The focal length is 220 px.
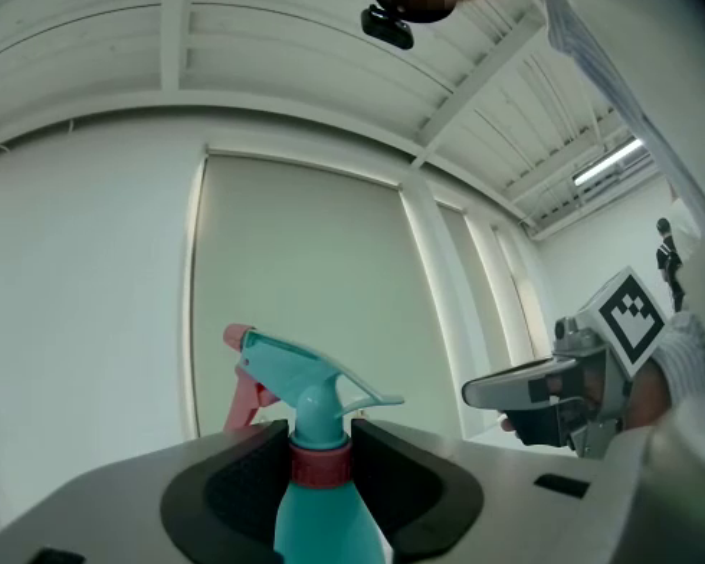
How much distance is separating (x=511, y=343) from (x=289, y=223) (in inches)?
89.85

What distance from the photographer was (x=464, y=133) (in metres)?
1.830

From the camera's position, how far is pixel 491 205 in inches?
106.59

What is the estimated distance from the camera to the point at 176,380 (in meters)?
0.531

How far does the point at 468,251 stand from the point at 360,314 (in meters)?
1.567

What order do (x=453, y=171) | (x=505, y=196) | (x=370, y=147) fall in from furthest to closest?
(x=505, y=196) → (x=453, y=171) → (x=370, y=147)

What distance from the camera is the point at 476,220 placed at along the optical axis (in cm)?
237.1

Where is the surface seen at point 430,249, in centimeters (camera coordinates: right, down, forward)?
(60.2, -25.4, 166.2)

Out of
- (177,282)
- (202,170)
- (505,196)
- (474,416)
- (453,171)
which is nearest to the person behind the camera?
(177,282)

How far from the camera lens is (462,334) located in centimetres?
139.6

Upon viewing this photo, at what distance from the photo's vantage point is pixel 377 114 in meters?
1.581

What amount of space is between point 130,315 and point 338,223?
1.227 m

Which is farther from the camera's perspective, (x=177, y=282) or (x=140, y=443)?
(x=177, y=282)

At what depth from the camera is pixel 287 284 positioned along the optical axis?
1.066m

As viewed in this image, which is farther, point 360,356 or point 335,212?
point 335,212

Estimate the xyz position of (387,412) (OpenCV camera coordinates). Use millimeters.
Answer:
(208, 694, 1046)

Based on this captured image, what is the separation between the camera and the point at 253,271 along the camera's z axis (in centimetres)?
100.7

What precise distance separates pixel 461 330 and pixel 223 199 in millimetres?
1703

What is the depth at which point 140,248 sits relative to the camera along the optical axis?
630mm

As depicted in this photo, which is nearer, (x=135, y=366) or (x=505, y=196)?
(x=135, y=366)

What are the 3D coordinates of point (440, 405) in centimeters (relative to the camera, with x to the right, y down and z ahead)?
(59.9, 77.8, 124.6)

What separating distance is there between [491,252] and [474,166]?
0.984 meters

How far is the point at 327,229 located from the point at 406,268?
0.623 m
